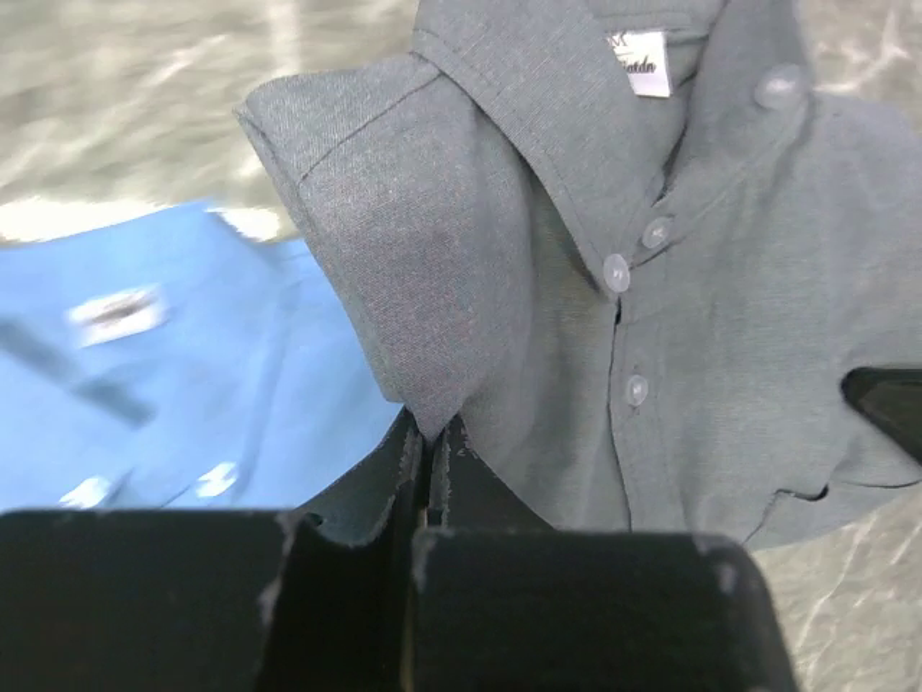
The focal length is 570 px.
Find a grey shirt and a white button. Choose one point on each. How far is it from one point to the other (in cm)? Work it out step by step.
Grey shirt: at (641, 287), depth ~ 19.4 cm
White button: at (615, 267), depth ~ 16.9 cm
Offset across the image ~ 1.6 cm
Depth offset = 19.4 - 16.9 = 2.5 cm
Distance = sqrt(offset across the image**2 + depth offset**2) = sqrt(1.6**2 + 2.5**2) = 3.0 cm
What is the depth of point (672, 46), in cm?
17.6
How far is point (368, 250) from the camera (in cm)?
12.0
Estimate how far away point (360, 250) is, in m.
0.12
